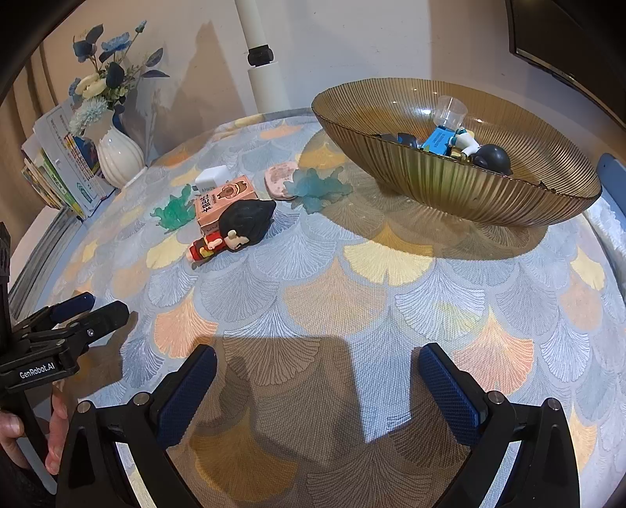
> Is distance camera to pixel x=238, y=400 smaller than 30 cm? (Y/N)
Y
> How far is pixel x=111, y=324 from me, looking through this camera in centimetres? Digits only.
11.7
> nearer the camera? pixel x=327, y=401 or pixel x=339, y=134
pixel x=327, y=401
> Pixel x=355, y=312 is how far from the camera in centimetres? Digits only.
12.9
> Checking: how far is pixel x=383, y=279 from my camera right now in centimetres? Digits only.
13.8
